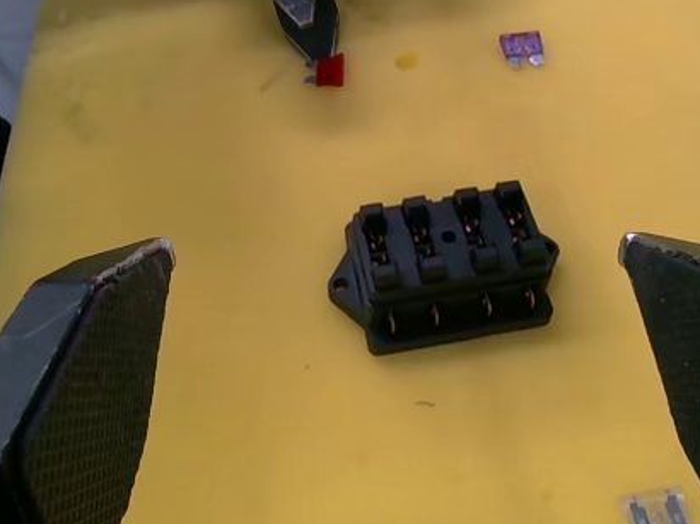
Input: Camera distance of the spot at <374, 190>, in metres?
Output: 0.27 m
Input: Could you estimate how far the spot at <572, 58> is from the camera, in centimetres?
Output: 31 cm
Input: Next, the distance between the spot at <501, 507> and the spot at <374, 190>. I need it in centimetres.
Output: 13 cm
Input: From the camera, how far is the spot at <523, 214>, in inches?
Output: 9 in
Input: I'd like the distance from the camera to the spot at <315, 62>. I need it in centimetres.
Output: 30 cm
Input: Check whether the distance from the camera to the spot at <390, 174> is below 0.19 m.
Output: no
